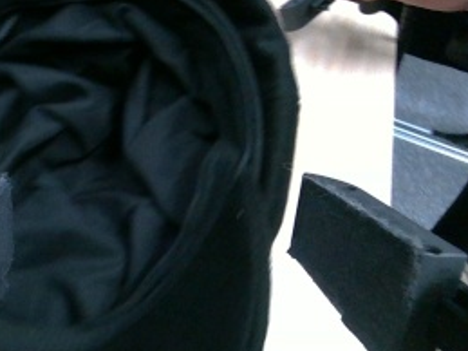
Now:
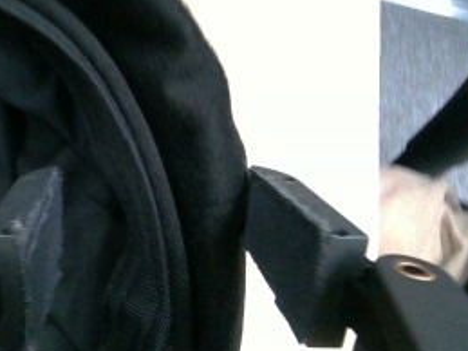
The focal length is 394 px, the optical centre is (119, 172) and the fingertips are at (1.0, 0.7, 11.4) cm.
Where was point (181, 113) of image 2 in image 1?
[264, 55]
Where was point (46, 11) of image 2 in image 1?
[203, 2]
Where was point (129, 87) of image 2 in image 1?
[241, 41]
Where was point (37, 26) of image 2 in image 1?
[197, 7]
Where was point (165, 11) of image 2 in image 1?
[264, 9]
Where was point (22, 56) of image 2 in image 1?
[175, 35]
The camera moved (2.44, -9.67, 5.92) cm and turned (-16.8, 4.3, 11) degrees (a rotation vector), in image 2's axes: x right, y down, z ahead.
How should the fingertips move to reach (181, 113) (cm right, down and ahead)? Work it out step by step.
In image 1: (264, 55)
Lens distortion: small
Without the rotation = (264, 55) rotated by (16.8, -4.3, -11) degrees = (211, -110)
Parallax in y = -110 − 113 = -223 px
Pixels from centre = -110 − 172 = -282 px
Depth = (focal length × move down − pixels from centre × move ahead) ÷ parallax = (394 × (-9.67) − (-282) × 5.92) ÷ (-223) = (-3809.98 − (-1669.44)) ÷ (-223) = -2140.54 ÷ (-223) = 9.6 cm
Right of the camera = (x − centre x) × depth ÷ focal length = (181 − 119) × 9.6 ÷ 394 = 1.5 cm
Down from the camera = (y − centre y) × depth ÷ focal length = (113 − 172) × 9.6 ÷ 394 = -1.4 cm
From the fingertips = (right, down, depth) − fingertips = (1.5, -1.4, 9.6) − (1.0, 0.7, 11.4) = (0.5, -2.1, -1.8) cm
If I closed now, would that point be between the fingertips? no
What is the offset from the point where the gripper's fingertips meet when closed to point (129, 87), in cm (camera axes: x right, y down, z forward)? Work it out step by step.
In image 1: (241, 41)
Lens distortion: small
Without the rotation = (241, 41) rotated by (16.8, -4.3, -11) degrees = (184, -124)
Parallax in y = -124 − 87 = -211 px
Pixels from centre = -124 − 172 = -296 px
Depth = (focal length × move down − pixels from centre × move ahead) ÷ parallax = (394 × (-9.67) − (-296) × 5.92) ÷ (-211) = (-3809.98 − (-1752.32)) ÷ (-211) = -2057.66 ÷ (-211) = 9.8 cm
Right of the camera = (x − centre x) × depth ÷ focal length = (129 − 119) × 9.8 ÷ 394 = 0.2 cm
Down from the camera = (y − centre y) × depth ÷ focal length = (87 − 172) × 9.8 ÷ 394 = -2.1 cm
From the fingertips = (right, down, depth) − fingertips = (0.2, -2.1, 9.8) − (1.0, 0.7, 11.4) = (-0.8, -2.8, -1.6) cm
If I closed now, would that point be between the fingertips? no
